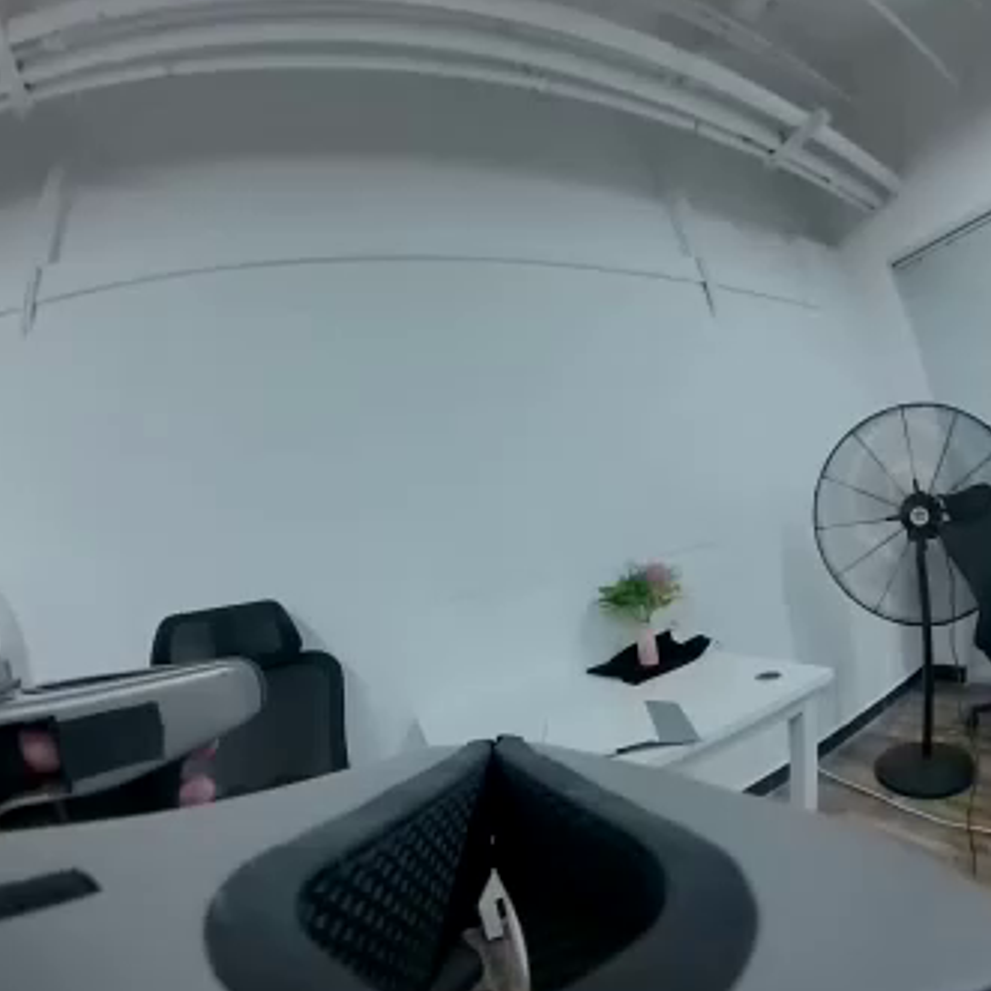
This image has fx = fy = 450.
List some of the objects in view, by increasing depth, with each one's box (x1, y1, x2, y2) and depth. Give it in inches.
1. black office chair: [150, 602, 347, 799], 38.2 in
2. black cloth: [587, 632, 710, 686], 49.1 in
3. potted pink flower: [599, 560, 683, 668], 49.8 in

